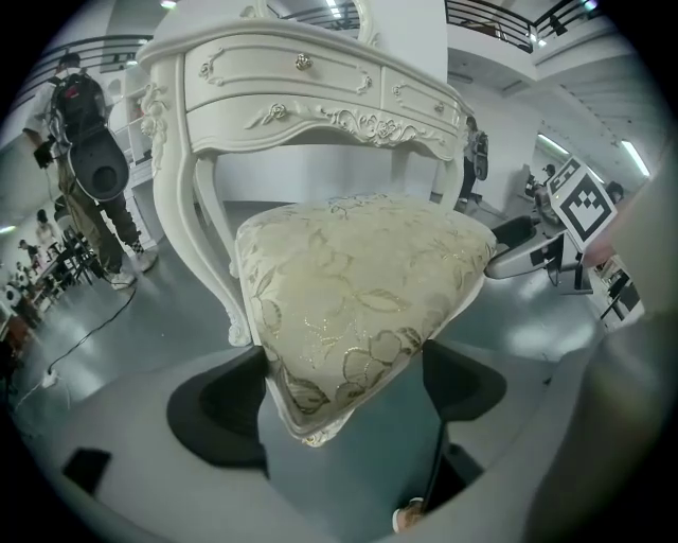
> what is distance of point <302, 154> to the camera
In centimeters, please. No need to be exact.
108 cm
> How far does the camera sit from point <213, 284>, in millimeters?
328 mm
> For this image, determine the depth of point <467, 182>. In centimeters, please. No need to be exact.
218 cm
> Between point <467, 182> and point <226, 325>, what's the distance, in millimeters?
3607 mm
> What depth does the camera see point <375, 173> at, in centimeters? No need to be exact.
104 cm
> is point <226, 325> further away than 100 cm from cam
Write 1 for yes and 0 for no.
0
